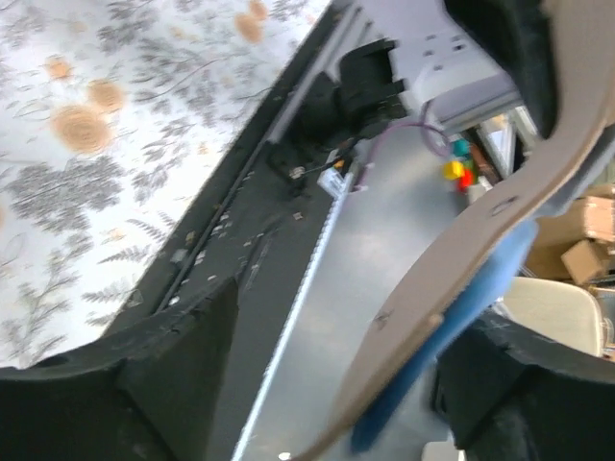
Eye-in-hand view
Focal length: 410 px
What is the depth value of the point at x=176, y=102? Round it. Approx. 43cm
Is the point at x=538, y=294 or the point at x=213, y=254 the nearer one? The point at x=213, y=254
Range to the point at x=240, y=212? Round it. Approx. 45cm
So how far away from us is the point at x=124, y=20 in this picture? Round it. Approx. 41cm
